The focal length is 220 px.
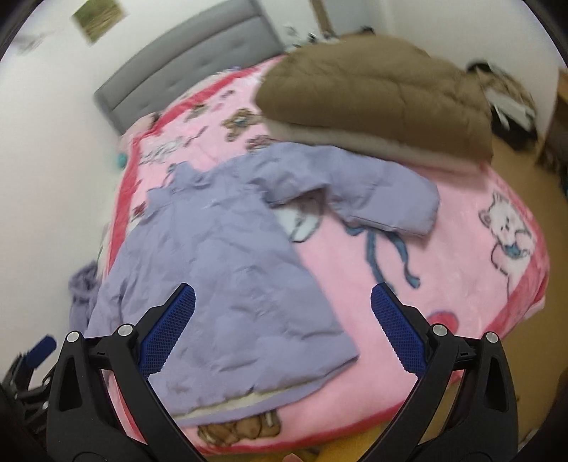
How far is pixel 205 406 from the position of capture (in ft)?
0.926

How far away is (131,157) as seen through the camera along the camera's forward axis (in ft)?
3.613

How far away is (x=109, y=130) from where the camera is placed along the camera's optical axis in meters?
1.274

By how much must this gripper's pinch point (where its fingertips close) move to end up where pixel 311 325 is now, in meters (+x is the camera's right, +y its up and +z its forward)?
(0.043, -0.111, 0.172)

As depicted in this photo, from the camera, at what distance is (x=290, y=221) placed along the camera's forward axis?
1.491 ft

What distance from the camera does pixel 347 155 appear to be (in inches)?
17.06

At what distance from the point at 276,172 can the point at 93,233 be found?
3.593ft

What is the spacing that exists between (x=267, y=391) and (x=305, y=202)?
0.373m

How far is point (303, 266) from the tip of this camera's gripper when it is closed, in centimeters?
24.7

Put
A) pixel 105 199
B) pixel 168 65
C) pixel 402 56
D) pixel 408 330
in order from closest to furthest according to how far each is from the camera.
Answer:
pixel 408 330
pixel 402 56
pixel 105 199
pixel 168 65

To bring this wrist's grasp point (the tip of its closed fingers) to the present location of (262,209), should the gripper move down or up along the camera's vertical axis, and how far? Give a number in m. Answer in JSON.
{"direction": "up", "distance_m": 0.071}

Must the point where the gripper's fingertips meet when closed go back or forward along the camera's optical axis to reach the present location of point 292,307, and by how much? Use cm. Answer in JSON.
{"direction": "forward", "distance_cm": 19.8}

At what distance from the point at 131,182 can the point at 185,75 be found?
3.318 feet

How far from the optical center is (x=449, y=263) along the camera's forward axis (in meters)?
0.292

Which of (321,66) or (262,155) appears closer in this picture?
(321,66)

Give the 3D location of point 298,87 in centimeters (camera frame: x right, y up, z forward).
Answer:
(3.6, 30.7, 41.5)

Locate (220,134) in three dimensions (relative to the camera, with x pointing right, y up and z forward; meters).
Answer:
(-0.245, 0.362, 0.796)

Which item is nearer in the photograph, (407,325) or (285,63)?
(407,325)

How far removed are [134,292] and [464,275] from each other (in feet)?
2.412

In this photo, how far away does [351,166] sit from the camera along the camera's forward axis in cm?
40.9

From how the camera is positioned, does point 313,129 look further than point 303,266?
Yes

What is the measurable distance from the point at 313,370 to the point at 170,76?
6.324 feet

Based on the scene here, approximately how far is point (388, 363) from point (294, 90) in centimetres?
55.4

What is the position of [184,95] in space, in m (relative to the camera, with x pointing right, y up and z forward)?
(-0.708, 0.942, 1.267)

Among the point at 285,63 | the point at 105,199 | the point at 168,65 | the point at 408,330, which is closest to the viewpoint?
the point at 408,330

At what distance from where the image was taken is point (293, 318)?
317 mm

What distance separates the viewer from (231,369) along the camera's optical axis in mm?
299
